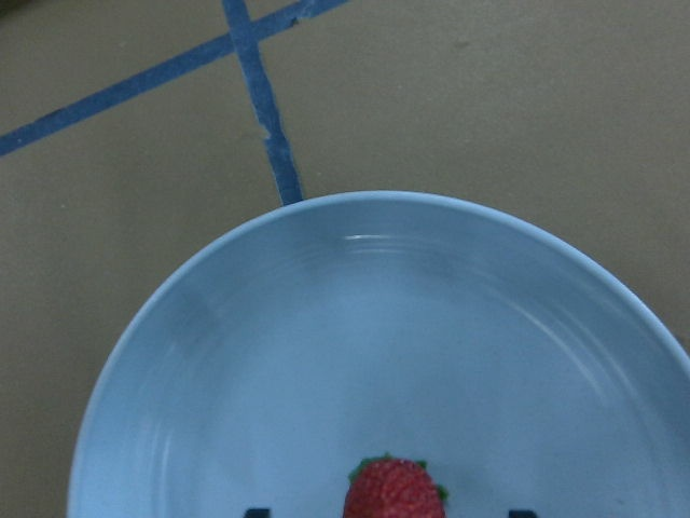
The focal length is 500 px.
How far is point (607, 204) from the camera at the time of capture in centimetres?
16.5

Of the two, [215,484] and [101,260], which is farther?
[101,260]

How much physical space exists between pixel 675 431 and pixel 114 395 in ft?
0.57

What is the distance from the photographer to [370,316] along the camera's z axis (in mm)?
171

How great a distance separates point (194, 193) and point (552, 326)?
0.14 metres

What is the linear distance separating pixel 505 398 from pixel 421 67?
0.12 metres

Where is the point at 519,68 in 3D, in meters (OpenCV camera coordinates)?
(0.062, -0.067, 0.178)

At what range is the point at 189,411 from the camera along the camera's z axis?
0.18 meters

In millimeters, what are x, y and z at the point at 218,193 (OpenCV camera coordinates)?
(-51, -25, 197)

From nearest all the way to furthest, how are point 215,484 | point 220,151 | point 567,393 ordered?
point 567,393
point 215,484
point 220,151

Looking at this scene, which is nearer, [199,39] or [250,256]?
[250,256]

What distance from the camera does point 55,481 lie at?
0.20 meters

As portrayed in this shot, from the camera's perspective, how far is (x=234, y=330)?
0.582 feet

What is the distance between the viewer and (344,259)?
0.555 feet

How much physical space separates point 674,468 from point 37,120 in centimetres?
27.3

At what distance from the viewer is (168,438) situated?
0.582 ft

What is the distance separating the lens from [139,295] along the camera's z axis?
198mm

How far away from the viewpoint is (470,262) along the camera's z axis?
0.16m

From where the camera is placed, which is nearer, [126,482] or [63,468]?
[126,482]

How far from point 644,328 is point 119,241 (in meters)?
0.19

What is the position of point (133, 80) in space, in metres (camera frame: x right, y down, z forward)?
(-0.091, -0.076, 0.214)

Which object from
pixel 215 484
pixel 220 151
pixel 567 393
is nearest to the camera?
pixel 567 393

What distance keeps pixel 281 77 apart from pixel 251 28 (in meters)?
0.03
